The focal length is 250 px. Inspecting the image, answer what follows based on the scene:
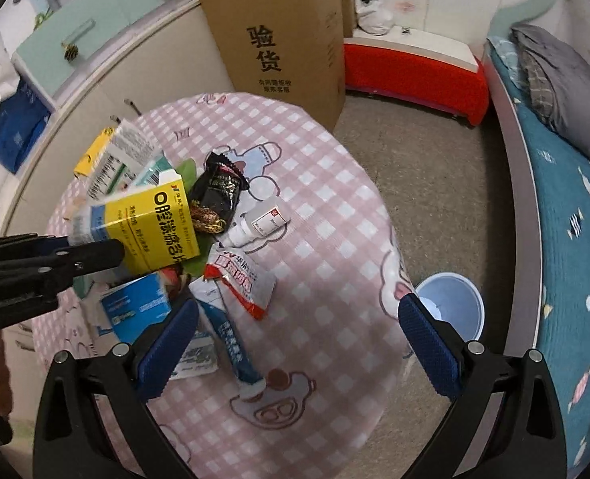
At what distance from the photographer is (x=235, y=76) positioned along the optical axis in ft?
2.987

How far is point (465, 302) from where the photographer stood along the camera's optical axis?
588mm

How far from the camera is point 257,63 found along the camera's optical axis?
0.812 metres

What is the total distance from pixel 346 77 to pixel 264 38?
55.8 centimetres

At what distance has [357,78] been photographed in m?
1.055

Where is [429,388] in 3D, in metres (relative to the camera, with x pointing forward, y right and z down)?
(0.674, 0.478, 0.547)

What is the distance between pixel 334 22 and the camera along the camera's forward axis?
67.0 cm

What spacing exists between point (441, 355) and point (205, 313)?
17.2 centimetres

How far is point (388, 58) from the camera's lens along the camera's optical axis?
2.873 feet

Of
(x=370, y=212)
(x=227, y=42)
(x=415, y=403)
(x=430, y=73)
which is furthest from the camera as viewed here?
(x=430, y=73)

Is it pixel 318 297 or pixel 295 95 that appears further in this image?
pixel 295 95

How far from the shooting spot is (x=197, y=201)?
0.207 metres

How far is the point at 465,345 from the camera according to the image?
0.214 ft

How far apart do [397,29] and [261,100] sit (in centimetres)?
126.6

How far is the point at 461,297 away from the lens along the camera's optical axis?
605mm

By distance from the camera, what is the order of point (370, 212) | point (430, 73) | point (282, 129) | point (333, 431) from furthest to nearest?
1. point (430, 73)
2. point (282, 129)
3. point (370, 212)
4. point (333, 431)

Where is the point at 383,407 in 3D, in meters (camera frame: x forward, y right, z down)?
(0.142, 0.064, 0.124)

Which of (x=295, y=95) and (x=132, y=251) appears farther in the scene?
(x=295, y=95)

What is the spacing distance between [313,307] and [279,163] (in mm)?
139

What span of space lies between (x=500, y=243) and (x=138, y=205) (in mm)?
1198

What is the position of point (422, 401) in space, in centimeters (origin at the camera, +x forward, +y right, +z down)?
(66.0, 45.1, 59.3)

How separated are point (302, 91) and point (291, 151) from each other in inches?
33.28

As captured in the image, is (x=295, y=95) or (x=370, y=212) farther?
(x=295, y=95)
